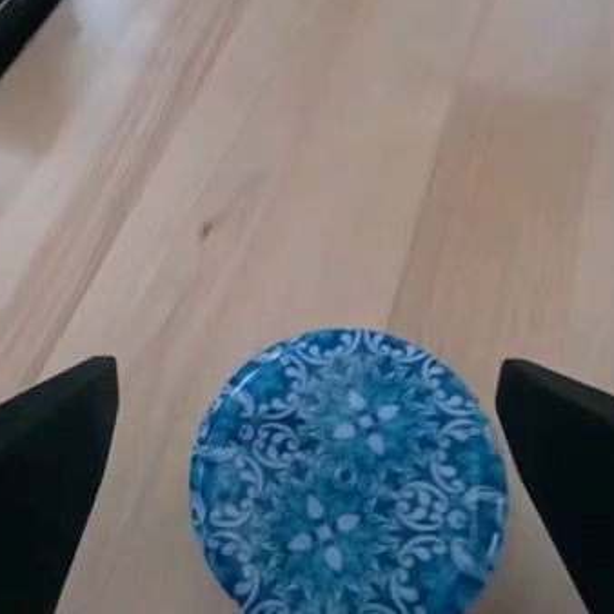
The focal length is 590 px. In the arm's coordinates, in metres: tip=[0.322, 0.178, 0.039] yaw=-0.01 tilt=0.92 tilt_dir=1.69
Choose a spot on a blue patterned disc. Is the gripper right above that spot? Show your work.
Blue patterned disc: pixel (351, 473)
Going straight down, the gripper lands at: (320, 403)
Error right in the picture ≈ 0.005 m
Error up in the picture ≈ -0.013 m
Picture right, in the arm's axes = (cos(yaw), sin(yaw)) = (cos(-0.01), sin(-0.01)) = (1.000, -0.010)
Picture up, in the arm's axes = (-sin(yaw), cos(yaw)) = (0.010, 1.000)
Move = error right · picture right + error up · picture up = 0.005 · (1.000, -0.010) + (-0.013) · (0.010, 1.000) = (0.005, -0.013) m
Target = tip + move = (0.322, 0.178) + (0.005, -0.013) = (0.327, 0.165) m
Length of the move = √(0.005² + (-0.013)²) = 0.014 m
Lined up (within 0.02 m)? 0.014 < 0.02, so yes
